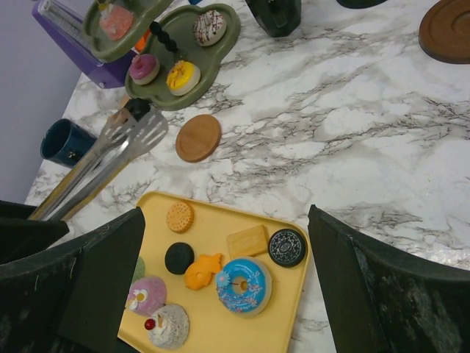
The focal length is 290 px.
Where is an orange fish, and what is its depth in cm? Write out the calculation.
Location: (198, 275)
Opposite edges: (188, 288), (217, 253)
Size in the image = √((217 − 188)² + (288 − 253)²) = 45 px
Physical size ≈ 5.9 cm
Depth = focal length × physical size / size in the image = 290 × 5.9 / 45 = 38.0 cm
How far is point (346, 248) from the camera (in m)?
0.097
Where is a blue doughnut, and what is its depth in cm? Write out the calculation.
Location: (247, 299)
Opposite edges: (243, 257), (243, 313)
Size in the image = 313 − 257 = 56 px
Physical size ≈ 6.2 cm
Depth = focal length × physical size / size in the image = 290 × 6.2 / 56 = 32.1 cm
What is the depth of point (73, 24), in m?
0.577
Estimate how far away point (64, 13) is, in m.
0.563
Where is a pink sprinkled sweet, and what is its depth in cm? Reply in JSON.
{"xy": [147, 292], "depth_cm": 39.8}
